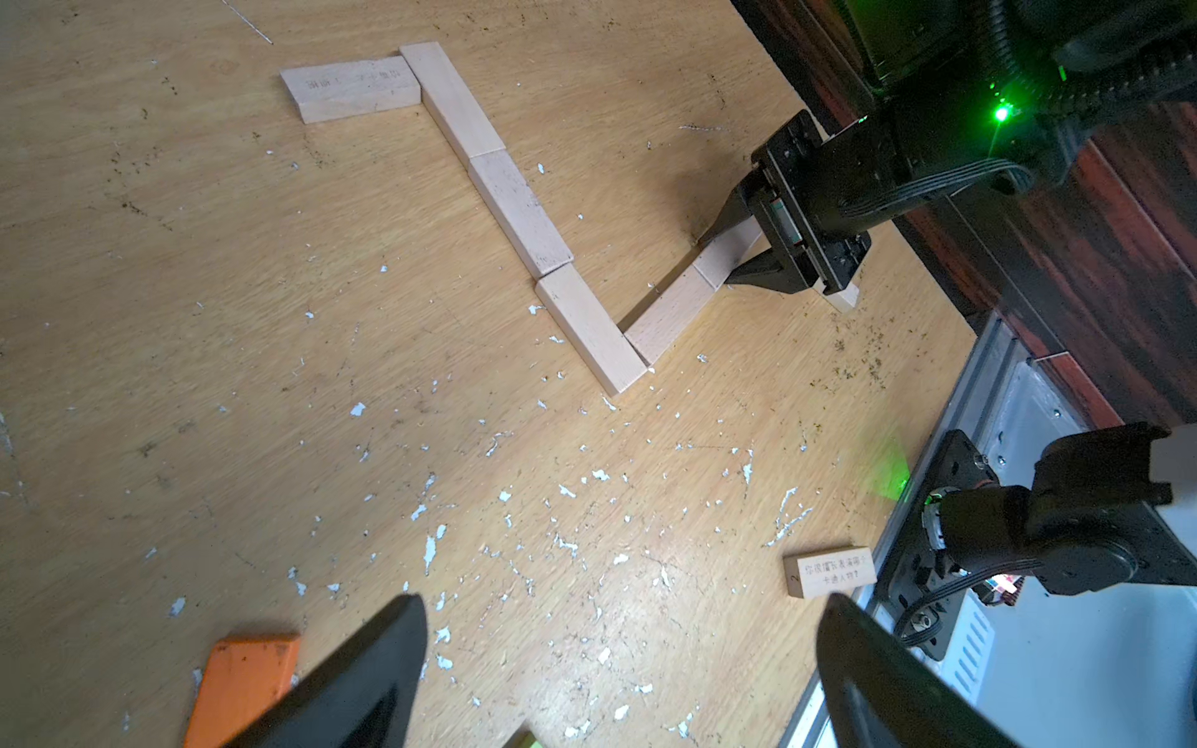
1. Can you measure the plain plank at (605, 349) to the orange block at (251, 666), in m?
0.225 m or so.
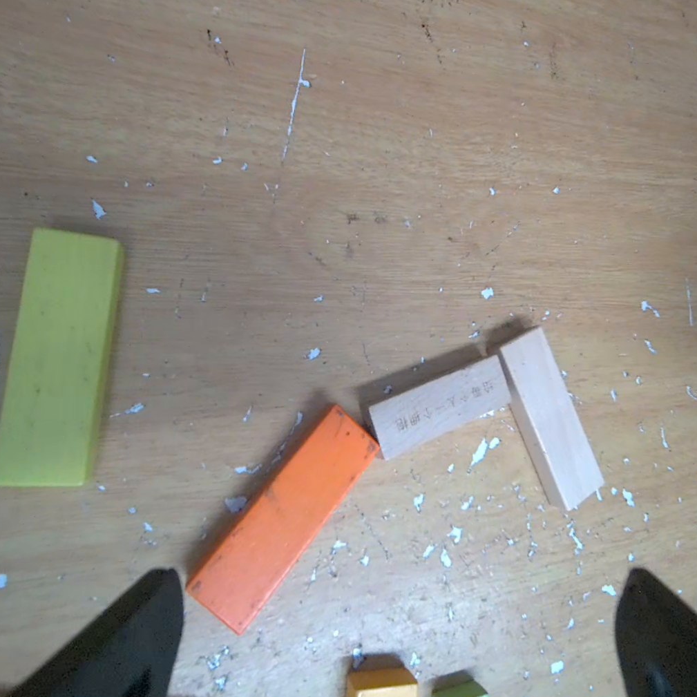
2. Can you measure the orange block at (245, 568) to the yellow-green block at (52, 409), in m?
0.093 m or so.
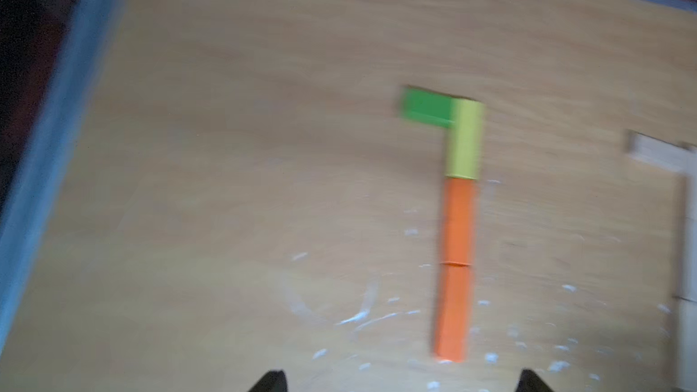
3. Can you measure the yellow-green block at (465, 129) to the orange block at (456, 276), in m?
0.156 m or so.
